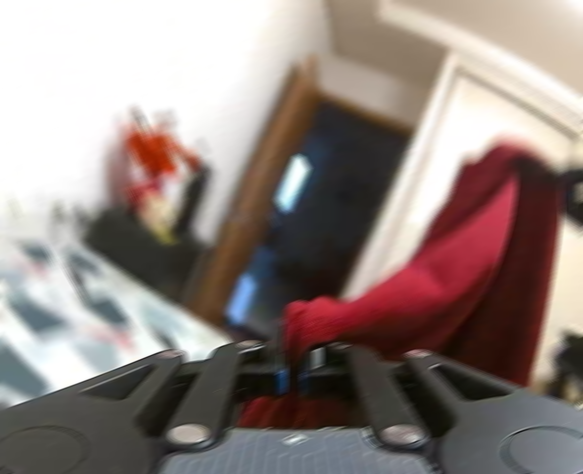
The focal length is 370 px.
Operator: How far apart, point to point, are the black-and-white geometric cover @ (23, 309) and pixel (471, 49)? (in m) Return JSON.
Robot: {"estimate_m": 2.56}
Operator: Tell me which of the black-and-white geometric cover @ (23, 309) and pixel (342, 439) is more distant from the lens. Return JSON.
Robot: {"estimate": "black-and-white geometric cover @ (23, 309)"}
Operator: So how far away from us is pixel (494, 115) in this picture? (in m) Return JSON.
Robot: {"estimate_m": 2.12}
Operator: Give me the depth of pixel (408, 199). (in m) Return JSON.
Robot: {"estimate_m": 2.19}
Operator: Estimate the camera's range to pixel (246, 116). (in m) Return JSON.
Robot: {"estimate_m": 1.77}
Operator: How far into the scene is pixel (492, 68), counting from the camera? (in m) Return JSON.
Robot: {"estimate_m": 2.00}
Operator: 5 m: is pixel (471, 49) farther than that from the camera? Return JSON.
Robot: {"estimate": false}
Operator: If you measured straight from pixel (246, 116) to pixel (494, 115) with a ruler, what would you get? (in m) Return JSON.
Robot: {"estimate_m": 1.63}
